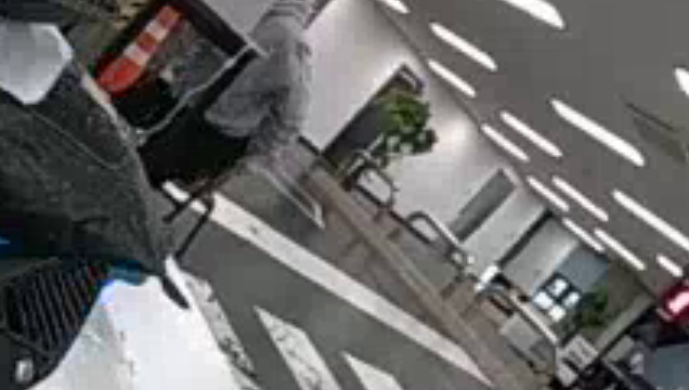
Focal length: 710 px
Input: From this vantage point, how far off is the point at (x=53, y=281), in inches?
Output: 7.1 in
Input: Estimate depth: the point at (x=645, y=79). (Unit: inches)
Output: 199.8 in
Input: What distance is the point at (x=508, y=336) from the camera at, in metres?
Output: 7.708 m
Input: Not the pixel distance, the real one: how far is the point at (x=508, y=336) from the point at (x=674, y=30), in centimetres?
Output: 434.1 cm
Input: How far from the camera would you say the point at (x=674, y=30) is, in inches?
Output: 163.6 in
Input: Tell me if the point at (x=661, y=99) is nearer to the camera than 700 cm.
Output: yes
